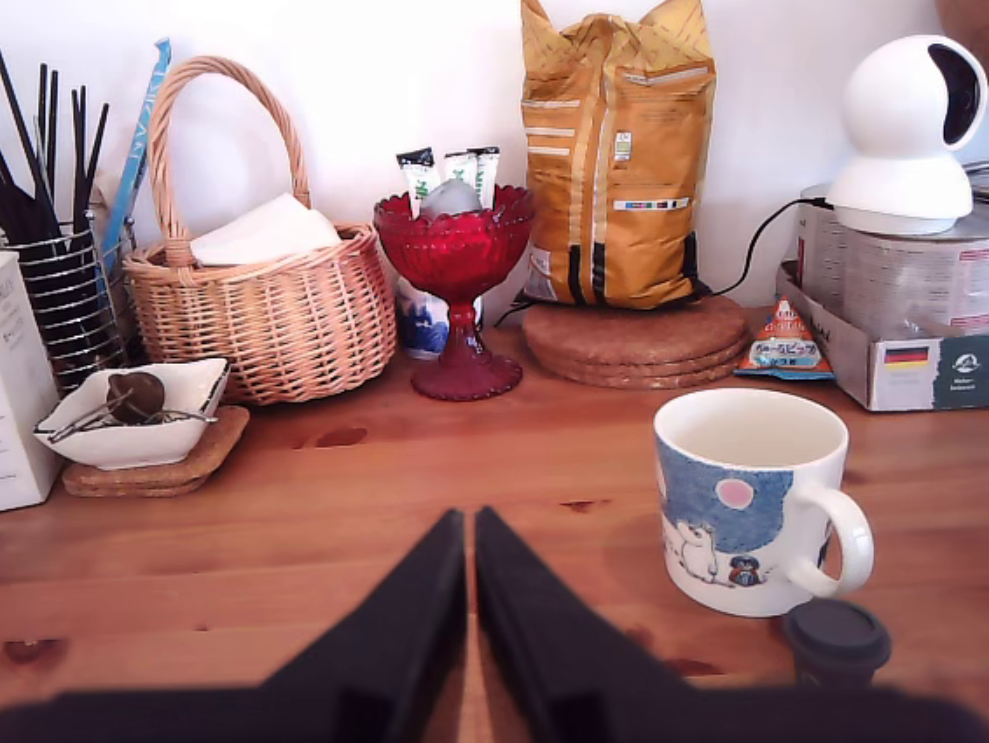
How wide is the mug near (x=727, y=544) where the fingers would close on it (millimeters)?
79 millimeters

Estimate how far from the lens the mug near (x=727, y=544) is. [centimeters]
35.0 centimeters

